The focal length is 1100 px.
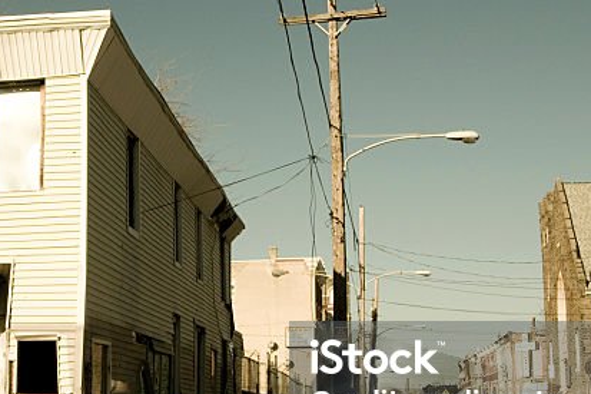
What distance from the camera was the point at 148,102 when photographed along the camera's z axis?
819 inches

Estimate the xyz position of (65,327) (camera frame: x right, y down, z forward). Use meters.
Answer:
(-3.61, 2.05, 17.01)

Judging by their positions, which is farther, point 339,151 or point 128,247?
point 339,151

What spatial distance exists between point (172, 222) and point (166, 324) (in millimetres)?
2560

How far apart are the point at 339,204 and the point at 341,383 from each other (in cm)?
656

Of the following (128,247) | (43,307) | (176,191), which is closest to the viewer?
(43,307)

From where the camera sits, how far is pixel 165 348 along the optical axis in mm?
23710

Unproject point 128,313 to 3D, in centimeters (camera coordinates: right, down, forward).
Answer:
(-309, 214, 2011)

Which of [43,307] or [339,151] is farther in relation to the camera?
[339,151]

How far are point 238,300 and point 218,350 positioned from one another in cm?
3771

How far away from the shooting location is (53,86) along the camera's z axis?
17752 mm

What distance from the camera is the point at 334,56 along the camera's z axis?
27.5m

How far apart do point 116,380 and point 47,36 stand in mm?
6055

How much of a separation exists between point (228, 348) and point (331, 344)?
15.4 ft

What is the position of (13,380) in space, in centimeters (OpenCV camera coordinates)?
(-443, 289, 1695)

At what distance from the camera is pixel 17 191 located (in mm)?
17554

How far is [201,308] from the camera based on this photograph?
94.9 feet

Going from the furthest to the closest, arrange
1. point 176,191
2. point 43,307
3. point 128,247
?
point 176,191 > point 128,247 > point 43,307

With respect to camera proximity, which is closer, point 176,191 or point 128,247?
point 128,247

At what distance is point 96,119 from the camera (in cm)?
1815

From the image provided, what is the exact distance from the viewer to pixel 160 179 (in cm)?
2391

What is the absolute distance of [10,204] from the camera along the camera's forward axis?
686 inches

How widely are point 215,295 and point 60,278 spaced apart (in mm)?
14576
